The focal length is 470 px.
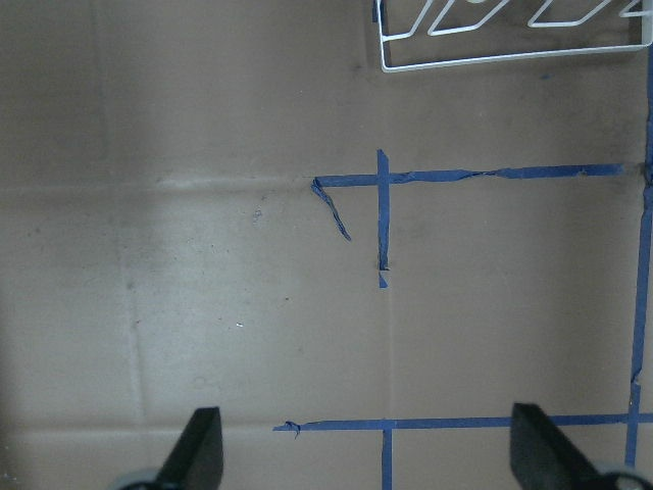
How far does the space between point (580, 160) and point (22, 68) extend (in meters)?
0.510

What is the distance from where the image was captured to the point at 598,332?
0.449 meters

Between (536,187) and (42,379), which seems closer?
(536,187)

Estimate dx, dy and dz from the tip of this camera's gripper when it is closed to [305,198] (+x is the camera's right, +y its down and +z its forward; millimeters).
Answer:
(-33, -101, 278)

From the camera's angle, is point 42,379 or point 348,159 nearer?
point 348,159

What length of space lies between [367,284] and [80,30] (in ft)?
1.135

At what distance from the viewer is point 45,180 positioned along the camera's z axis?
44.2 centimetres

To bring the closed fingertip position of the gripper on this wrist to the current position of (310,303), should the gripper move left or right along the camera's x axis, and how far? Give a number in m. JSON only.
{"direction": "left", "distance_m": 0.029}

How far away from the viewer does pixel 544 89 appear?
0.417m

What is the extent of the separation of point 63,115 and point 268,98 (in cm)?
18.9

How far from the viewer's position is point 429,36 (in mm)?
412

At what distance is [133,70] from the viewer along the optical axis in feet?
1.393

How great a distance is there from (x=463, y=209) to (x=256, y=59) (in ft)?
0.754

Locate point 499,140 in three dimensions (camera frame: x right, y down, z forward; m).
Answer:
(0.153, -0.094, 0.425)

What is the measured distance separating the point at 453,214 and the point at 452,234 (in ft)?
0.059

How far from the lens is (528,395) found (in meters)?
0.461

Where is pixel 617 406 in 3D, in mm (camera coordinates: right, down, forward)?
(282, 158, 460)

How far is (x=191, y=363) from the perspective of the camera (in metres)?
0.466

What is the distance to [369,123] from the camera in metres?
0.426

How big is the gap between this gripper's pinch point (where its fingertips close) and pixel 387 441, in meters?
0.345

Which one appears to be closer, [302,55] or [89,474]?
[302,55]

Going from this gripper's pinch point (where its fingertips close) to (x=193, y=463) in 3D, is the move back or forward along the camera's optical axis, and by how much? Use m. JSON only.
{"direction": "back", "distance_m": 0.045}

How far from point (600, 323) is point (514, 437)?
366 millimetres

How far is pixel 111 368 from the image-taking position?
1.539ft

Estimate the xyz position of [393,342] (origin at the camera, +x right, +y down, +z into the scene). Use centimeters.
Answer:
(6.2, 9.4, 45.6)
